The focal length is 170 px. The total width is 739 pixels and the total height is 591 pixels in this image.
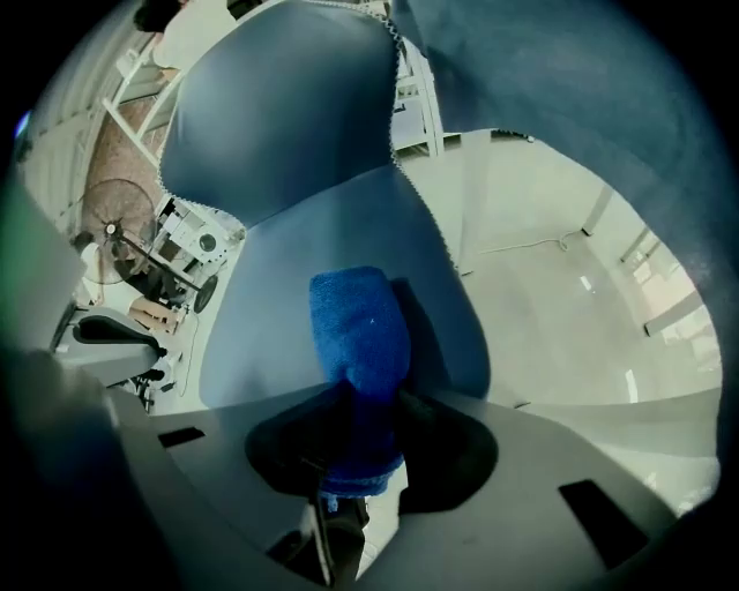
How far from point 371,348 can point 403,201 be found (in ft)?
0.73

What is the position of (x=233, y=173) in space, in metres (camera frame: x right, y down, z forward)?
(-0.265, -0.249, 0.246)

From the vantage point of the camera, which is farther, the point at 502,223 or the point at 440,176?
the point at 440,176

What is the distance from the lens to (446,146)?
1157 mm

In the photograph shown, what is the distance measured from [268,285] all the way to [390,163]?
0.31 metres

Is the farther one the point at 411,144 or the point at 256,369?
the point at 411,144

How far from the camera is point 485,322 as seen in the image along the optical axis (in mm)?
508

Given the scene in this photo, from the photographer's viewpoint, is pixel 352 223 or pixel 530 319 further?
pixel 530 319

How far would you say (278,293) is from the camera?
9.32 inches

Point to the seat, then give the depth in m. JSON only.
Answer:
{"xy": [267, 336], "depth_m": 0.212}

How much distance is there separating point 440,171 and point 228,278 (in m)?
1.95

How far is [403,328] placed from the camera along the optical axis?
0.12m

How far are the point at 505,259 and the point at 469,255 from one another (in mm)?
211

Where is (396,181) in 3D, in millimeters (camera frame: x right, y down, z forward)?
(47, -201, 261)

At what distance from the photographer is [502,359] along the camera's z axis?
1.480 feet

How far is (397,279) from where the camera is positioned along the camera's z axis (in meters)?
0.18

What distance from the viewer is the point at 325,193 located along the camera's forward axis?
31.4cm

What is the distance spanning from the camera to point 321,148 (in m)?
0.24

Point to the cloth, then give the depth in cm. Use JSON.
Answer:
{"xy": [358, 336], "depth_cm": 10.9}
